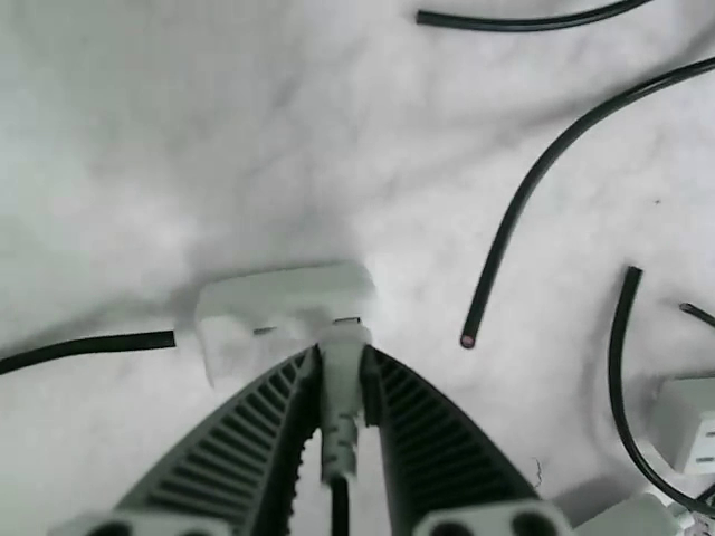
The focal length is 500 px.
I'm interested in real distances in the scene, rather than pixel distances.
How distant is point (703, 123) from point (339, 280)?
127 mm

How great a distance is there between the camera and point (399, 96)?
5.68 inches

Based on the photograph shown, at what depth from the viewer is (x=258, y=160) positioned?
144 mm

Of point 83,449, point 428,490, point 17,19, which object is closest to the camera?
point 428,490

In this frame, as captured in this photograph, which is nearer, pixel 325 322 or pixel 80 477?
pixel 325 322

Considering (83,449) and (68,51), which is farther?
(83,449)

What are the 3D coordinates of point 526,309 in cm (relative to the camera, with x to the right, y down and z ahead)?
(5.8, 1.4, 17.3)

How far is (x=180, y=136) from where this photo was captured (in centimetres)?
13.9

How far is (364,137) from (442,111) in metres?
0.024

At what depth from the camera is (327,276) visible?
0.491ft

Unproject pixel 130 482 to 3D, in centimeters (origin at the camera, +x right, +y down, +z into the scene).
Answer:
(-7.7, 7.3, 17.3)

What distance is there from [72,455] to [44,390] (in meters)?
0.025

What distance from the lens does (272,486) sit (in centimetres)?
8.5

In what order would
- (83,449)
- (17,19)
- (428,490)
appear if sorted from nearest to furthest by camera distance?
(428,490)
(17,19)
(83,449)

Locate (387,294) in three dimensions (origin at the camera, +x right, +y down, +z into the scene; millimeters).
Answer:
(10, 8, 164)

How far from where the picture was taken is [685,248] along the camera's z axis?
17.5 cm

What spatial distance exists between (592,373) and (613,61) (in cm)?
10.6

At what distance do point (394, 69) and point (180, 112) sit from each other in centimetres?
6.0

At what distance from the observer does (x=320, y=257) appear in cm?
15.6

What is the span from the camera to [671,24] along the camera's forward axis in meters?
0.150

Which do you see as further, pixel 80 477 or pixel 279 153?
pixel 80 477

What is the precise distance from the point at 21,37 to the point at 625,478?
252 millimetres

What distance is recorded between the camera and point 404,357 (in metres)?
0.172
